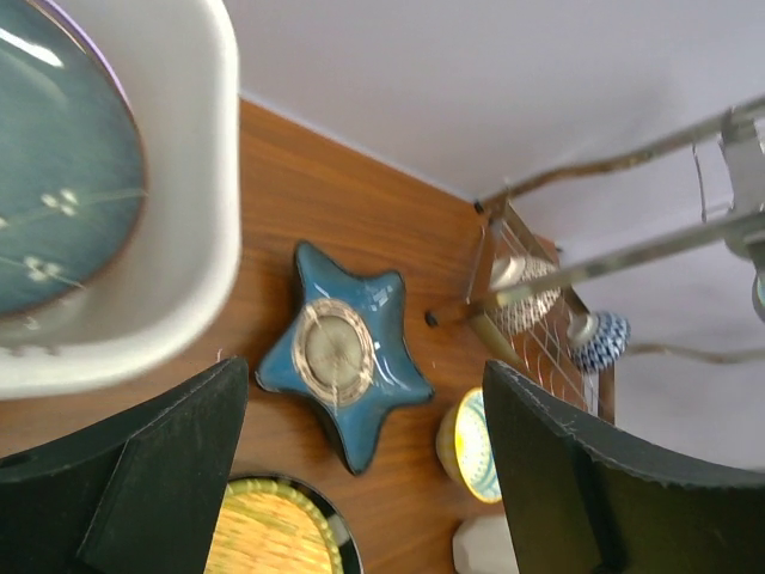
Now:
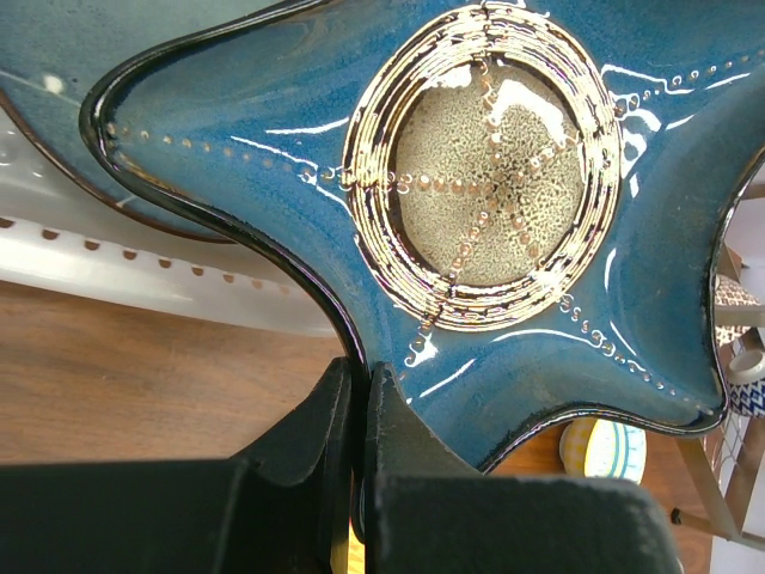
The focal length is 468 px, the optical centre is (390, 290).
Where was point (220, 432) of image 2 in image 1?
hidden
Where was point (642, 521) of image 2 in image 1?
on the gripper
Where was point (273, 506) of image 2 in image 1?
on the gripper
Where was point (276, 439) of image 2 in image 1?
on the gripper
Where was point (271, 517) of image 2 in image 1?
on the gripper
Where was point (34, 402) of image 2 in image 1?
out of view
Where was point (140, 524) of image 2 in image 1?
on the gripper
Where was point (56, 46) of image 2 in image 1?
out of view
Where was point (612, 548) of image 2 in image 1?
on the gripper
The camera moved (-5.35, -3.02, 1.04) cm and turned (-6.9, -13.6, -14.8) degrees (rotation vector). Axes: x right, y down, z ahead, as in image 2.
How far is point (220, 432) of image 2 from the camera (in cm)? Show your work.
In image 1: hidden, so can't triangulate
Depth ~ 32.1 cm
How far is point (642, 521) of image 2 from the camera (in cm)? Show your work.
In image 1: it moves with the camera, so can't triangulate
Depth ~ 3.2 cm
